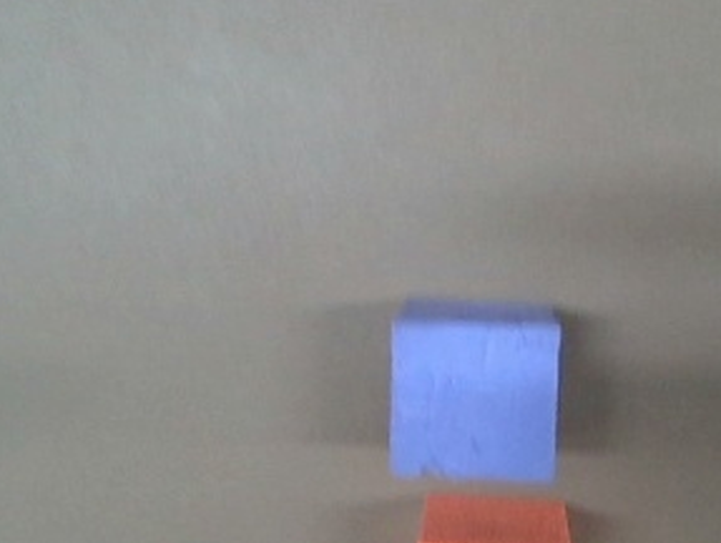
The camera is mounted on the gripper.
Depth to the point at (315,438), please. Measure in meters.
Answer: 0.430 metres
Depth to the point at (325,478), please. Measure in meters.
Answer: 0.432 metres
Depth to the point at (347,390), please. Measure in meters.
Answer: 0.426 metres
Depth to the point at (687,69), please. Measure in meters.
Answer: 0.389 metres
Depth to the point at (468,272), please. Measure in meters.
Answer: 0.412 metres
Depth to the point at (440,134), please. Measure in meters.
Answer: 0.407 metres
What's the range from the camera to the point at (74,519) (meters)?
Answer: 0.450 metres
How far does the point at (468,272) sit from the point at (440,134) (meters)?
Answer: 0.059 metres
